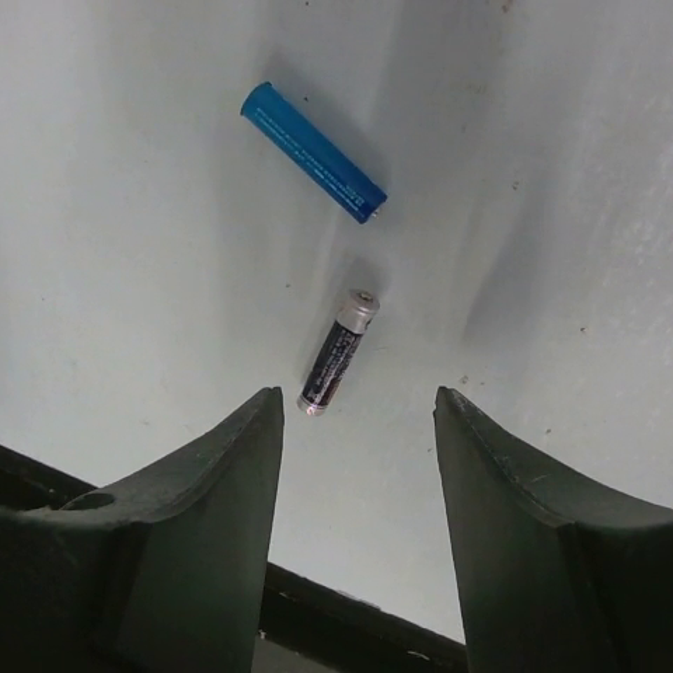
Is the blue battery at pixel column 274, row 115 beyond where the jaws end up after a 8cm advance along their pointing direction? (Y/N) N
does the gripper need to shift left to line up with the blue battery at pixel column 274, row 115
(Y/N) Y
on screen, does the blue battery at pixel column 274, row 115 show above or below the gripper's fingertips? above
